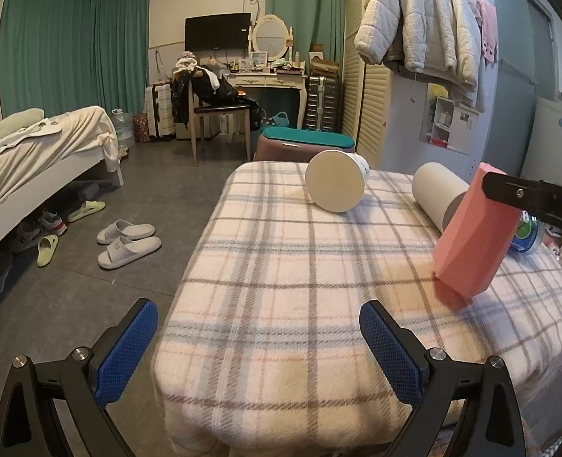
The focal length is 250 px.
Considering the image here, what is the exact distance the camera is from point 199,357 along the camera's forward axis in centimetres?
12.9

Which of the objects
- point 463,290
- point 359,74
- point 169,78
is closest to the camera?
point 463,290

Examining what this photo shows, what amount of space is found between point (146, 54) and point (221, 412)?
11.050ft

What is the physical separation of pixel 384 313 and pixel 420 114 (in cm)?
130.4

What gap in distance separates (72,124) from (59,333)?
104.7 centimetres

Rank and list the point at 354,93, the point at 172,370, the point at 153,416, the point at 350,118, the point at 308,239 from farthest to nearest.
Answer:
the point at 350,118
the point at 354,93
the point at 153,416
the point at 308,239
the point at 172,370

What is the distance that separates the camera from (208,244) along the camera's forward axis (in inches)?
8.65

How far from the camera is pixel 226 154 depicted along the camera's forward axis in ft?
6.564

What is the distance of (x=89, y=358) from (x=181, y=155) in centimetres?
217.7

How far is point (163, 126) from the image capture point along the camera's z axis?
7.388 ft

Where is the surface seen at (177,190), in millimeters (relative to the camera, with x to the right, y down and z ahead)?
(-629, -235, 1416)

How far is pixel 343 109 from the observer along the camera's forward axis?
7.044 ft

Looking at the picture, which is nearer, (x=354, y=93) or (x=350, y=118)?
(x=354, y=93)

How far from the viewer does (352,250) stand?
22.7 cm

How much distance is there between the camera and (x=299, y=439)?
0.316 ft

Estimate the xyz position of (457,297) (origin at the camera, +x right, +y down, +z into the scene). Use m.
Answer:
(0.164, 0.061, 0.180)

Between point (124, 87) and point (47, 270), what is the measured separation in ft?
8.994

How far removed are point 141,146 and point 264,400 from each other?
2741mm

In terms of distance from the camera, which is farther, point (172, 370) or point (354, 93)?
point (354, 93)

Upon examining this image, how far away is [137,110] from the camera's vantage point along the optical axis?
2.503 metres

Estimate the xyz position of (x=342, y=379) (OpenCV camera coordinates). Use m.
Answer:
(0.039, 0.089, 0.125)

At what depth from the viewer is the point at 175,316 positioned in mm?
152

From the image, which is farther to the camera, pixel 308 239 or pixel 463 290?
pixel 308 239
